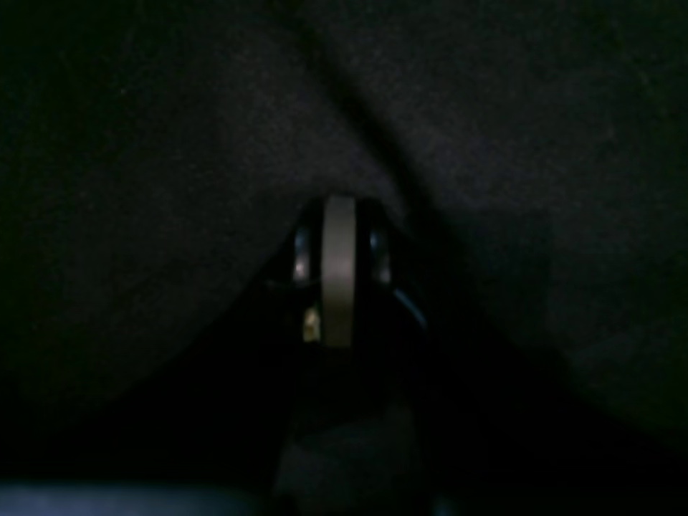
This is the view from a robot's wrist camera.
Give me the depth of the spot at pixel (x=576, y=24). I need it in meters. No need to be exact. Use a full sentence.
Answer:
The spot at pixel (x=576, y=24) has a depth from the camera of 0.09 meters.
Give the depth of the spot at pixel (x=285, y=165) relative to the camera. I need it in meters. No need to be exact. Use a full sentence.
Answer:
The image puts the spot at pixel (x=285, y=165) at a depth of 0.10 meters.
For this image, determine the depth of the spot at pixel (x=626, y=211). I need it in meters. No need to be exact. Use a full sentence.
Answer:
The camera sees the spot at pixel (x=626, y=211) at a depth of 0.10 meters.
Need depth of the spot at pixel (x=291, y=37) from the camera. I need it in meters. No need to be exact. Use a full sentence.
Answer:
The depth of the spot at pixel (x=291, y=37) is 0.09 meters.
